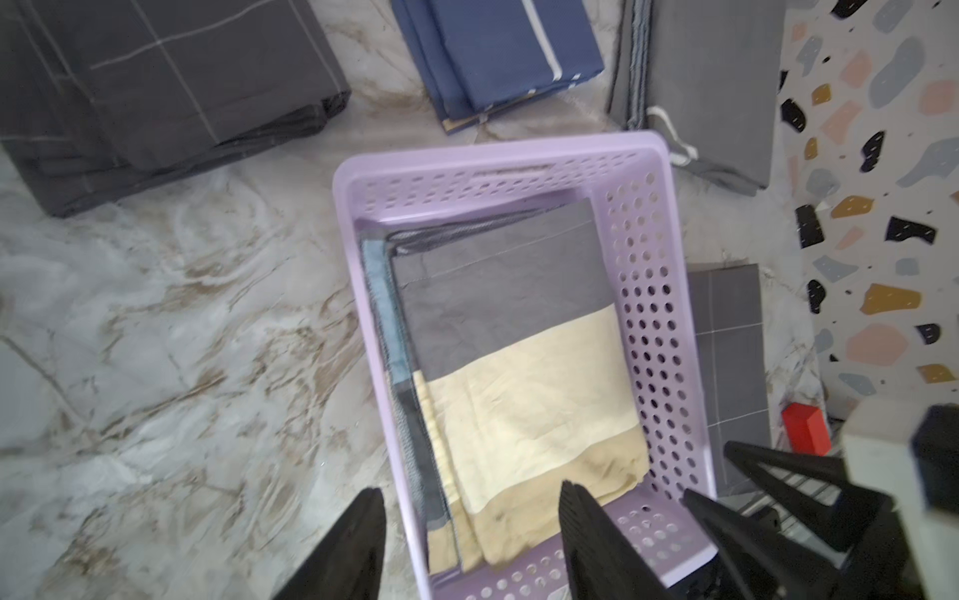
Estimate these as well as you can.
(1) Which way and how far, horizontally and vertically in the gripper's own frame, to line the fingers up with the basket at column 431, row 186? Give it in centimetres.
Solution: 3.1 left, 5.3 up
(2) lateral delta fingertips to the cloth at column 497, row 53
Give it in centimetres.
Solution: 2.0 right
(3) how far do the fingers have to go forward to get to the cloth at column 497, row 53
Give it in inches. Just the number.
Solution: 11.4
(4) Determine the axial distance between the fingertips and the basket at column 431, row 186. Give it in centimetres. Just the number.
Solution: 18.3
